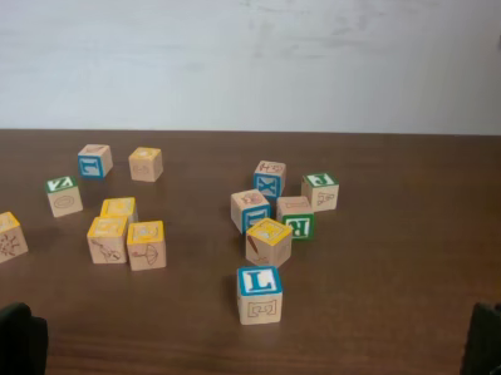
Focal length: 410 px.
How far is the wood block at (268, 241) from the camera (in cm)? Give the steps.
Physical size ≈ 3.9 cm
Edge pixels: (247, 240), (290, 243)
Size in pixels = √((290 - 247)² + (243 - 240)²) = 43 px
Distance from the camera = focal length · physical size / size in pixels = 410 · 3.9 / 43 = 37.2 cm
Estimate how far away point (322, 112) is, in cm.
61.3
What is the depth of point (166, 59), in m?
0.582
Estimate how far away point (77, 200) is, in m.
0.435
